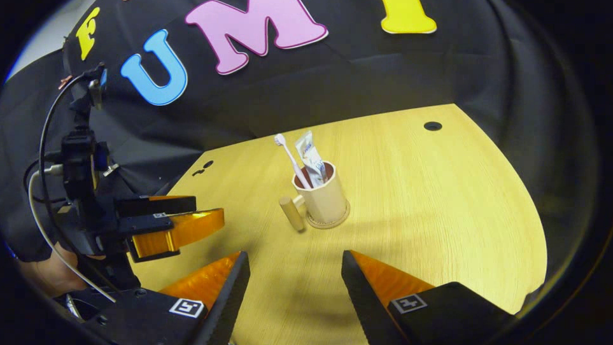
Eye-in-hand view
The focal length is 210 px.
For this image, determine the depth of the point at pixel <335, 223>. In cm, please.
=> 34.8 cm.
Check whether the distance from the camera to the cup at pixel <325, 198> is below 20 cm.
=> Nope.
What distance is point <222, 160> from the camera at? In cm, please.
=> 73.6 cm.
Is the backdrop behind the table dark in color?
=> Yes, it is dark.
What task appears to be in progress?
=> The task appears to involve handling toiletries and a cup on a table.
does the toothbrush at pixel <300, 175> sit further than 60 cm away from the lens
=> Nope.
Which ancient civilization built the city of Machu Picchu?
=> The Inca civilization built Machu Picchu.
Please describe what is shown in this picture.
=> A wide-angle view shows a cup holding a toothbrush and a tube on a light wooden table, with black and orange grippers in front and large colorful letters on a dark backdrop.
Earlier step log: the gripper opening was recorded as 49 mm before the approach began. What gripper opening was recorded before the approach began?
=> 49 mm
